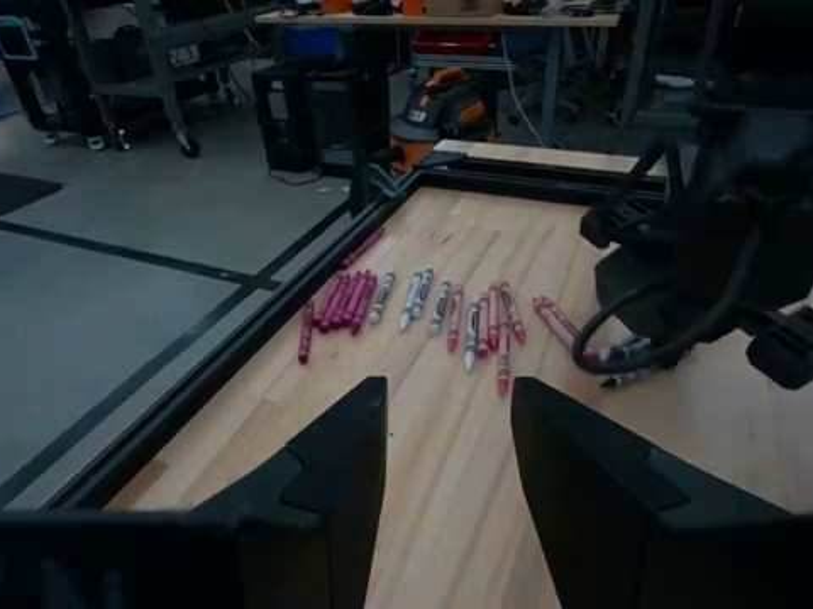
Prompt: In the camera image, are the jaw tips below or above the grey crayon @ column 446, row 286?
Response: below

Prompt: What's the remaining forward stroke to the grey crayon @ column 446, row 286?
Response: 40.4 centimeters

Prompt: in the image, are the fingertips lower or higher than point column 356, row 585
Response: higher

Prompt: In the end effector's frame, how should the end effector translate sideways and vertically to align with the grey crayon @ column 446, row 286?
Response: 2.3 centimeters to the right and 10.3 centimeters down

